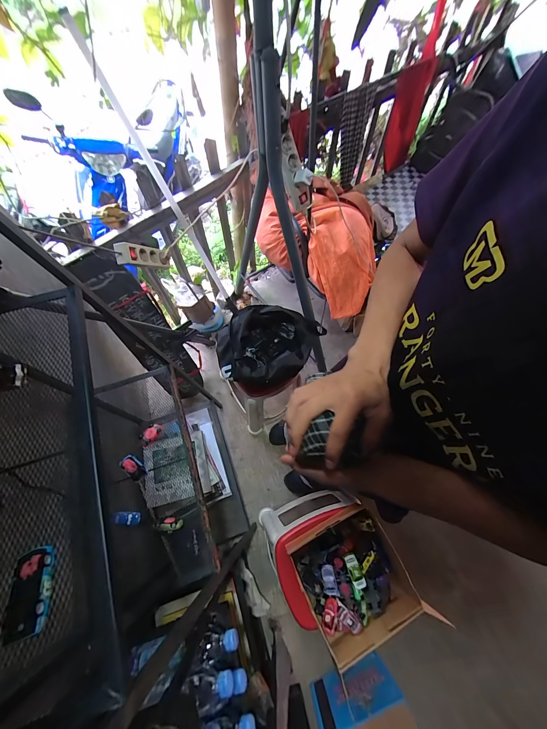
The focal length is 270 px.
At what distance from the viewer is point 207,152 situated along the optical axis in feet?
3.221

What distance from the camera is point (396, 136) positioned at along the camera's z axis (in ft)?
4.657

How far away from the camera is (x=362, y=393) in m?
0.293

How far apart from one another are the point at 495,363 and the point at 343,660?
2.692ft

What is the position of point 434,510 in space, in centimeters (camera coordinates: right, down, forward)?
(18.8, 17.1, 31.4)

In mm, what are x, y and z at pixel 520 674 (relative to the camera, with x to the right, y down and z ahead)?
(877, 1100, 954)

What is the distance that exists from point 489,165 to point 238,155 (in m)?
1.277

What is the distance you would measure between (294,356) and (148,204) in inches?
30.64

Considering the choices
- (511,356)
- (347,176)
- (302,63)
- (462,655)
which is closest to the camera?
(511,356)

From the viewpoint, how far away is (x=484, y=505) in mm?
297

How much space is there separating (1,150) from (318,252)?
3.441ft

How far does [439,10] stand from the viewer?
3.961 ft

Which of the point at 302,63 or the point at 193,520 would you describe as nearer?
the point at 193,520

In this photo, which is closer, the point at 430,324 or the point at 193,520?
the point at 430,324

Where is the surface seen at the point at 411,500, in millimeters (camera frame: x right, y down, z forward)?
(165, 162, 320)

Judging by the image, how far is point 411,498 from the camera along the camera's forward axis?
321 mm

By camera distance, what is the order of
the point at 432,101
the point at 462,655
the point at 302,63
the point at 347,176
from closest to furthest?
the point at 462,655 < the point at 302,63 < the point at 347,176 < the point at 432,101

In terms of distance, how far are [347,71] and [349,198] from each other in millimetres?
653

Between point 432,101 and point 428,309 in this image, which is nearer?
point 428,309

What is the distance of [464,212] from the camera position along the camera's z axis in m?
0.261

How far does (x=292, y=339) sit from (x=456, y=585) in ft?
3.947

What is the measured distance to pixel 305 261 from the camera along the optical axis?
3.893 feet

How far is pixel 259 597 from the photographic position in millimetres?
1002
